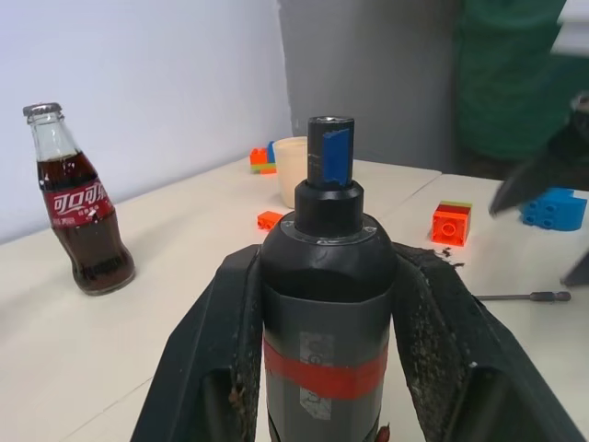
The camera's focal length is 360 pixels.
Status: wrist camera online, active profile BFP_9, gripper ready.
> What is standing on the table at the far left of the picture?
It is a glass bottle of cola with a red label.
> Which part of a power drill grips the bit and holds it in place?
The chuck
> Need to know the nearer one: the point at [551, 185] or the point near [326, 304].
The point near [326, 304], by the look of it.
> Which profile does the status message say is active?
The active profile is BFP_9.
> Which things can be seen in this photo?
There is a cola bottle, a cream cup, some orange-red and blue toy bricks, a thin dark tool, and a black and grey cylinder with a red band between the gripper's fingers.
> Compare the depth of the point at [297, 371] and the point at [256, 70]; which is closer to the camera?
The closer one is the point at [297, 371].
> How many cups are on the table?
Just one
